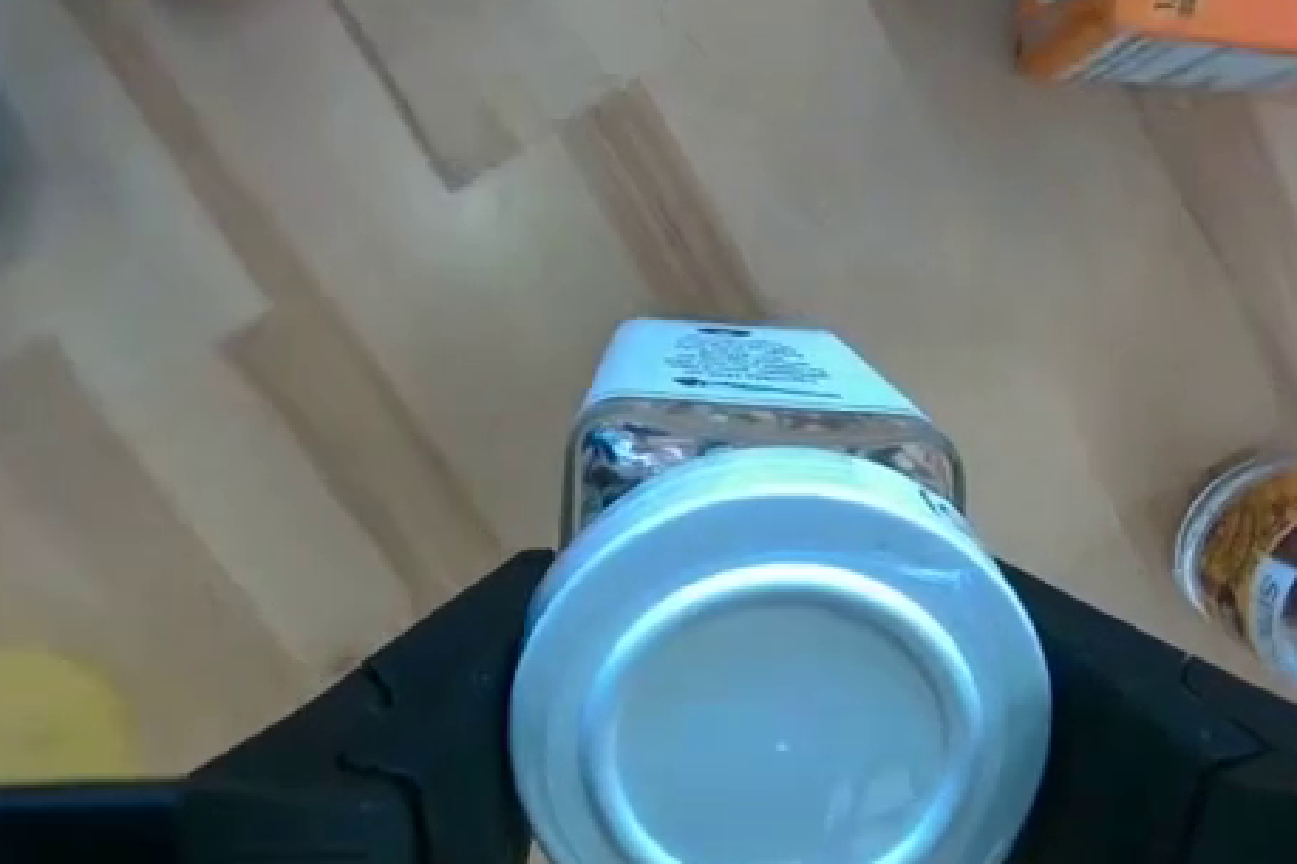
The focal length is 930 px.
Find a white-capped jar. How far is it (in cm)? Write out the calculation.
Position in the image: (780, 689)
Opposite edges: (513, 698), (1049, 698)
Span in the image = 1049 - 513 = 536 px
True span ≈ 4.5 cm
Distance = focal length × true span / span in the image = 930 × 4.5 / 536 = 7.8 cm
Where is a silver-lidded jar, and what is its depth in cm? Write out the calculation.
Position in the image: (703, 389)
Opposite edges: (573, 432), (915, 405)
Span in the image = √((915 - 573)² + (432 - 405)²) = 343 px
True span ≈ 3.9 cm
Distance = focal length × true span / span in the image = 930 × 3.9 / 343 = 10.6 cm
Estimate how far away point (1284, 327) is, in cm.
18.7
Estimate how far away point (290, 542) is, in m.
0.199
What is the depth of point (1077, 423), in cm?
19.3
